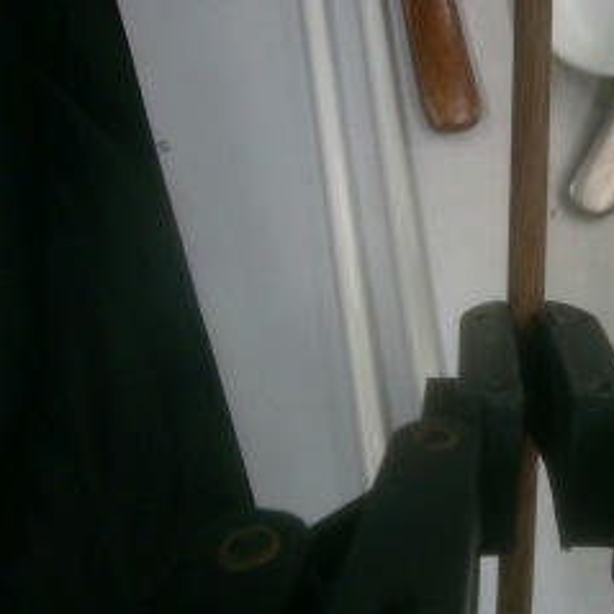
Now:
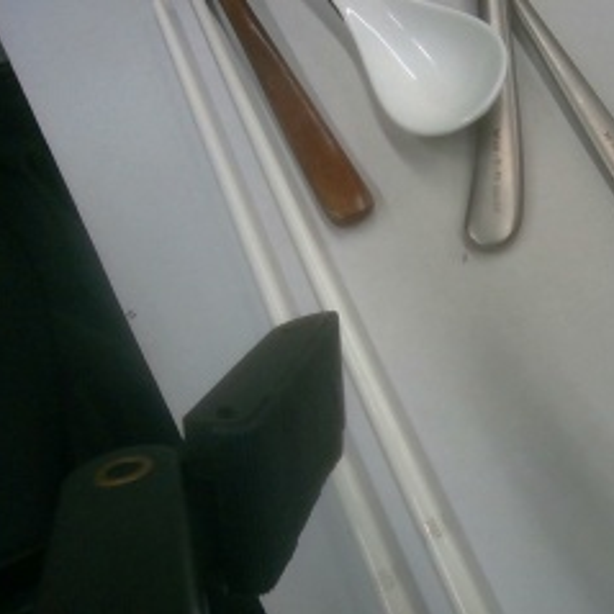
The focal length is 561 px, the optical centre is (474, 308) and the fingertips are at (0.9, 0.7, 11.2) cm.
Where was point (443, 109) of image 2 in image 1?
[596, 39]
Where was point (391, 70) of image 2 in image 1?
out of view
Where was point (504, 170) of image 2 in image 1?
out of view
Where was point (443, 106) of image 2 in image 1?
[598, 36]
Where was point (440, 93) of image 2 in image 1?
[602, 22]
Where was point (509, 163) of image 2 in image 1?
out of view
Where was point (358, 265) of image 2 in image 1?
[440, 181]
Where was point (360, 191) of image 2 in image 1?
[470, 96]
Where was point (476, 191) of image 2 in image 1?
[594, 145]
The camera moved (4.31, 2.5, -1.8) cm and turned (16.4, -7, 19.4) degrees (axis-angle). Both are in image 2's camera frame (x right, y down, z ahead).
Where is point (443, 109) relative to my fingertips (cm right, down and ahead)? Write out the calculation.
In image 1: (596, 39)
Lens distortion: small
Corrected for the turn = (596, 39) rotated by (-16.4, 7, -19.4) degrees = (589, 177)
Disparity in x = 589 − 443 = 146 px
Pixels from centre = 589 − 474 = 115 px
Depth = (focal length × move right − pixels from centre × move ahead) / disparity = (561 × 4.31 − 115 × (-1.8)) / 146 = (2417.91 − (-207)) / 146 = 2624.91 / 146 = 18.0 cm
Right of the camera = (x − centre x) × depth / focal length = (443 − 474) × 18.0 / 561 = -1.0 cm
Down from the camera = (y − centre y) × depth / focal length = (109 − 308) × 18.0 / 561 = -6.4 cm
Offset = (right, down, depth) − fingertips = (-1.0, -6.4, 18.0) − (0.9, 0.7, 11.2) = (-1.9, -7.1, 6.8) cm
Between the fingers? no
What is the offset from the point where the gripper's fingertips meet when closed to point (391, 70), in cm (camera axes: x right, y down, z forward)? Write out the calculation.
In image 1: out of view, so can't triangulate
Depth ≈ 18.6 cm
Right of the camera = (x − centre x) × depth / focal length = (391 − 474) × 18.6 / 561 = -2.8 cm
Down from the camera = (y − centre y) × depth / focal length = (70 − 308) × 18.6 / 561 = -7.9 cm
Offset = (right, down, depth) − fingertips = (-2.8, -7.9, 18.6) − (0.9, 0.7, 11.2) = (-3.7, -8.6, 7.4) cm
Between the fingers? no
